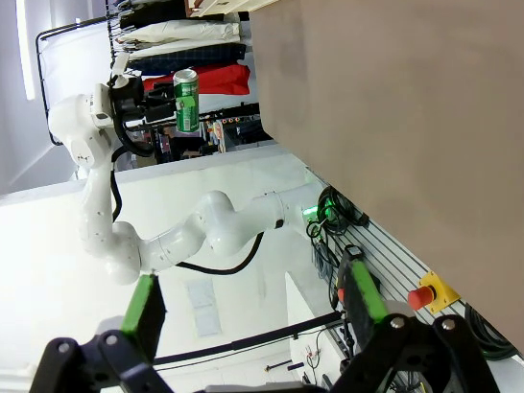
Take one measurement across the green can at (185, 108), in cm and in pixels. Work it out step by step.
True span: about 13.3 cm
Edge pixels: (185, 69), (186, 131)
Span in the image = sqrt((186 - 185)^2 + (131 - 69)^2) = 62 px
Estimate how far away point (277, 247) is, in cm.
248.1
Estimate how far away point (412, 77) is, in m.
0.40
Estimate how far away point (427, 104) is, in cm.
38.2
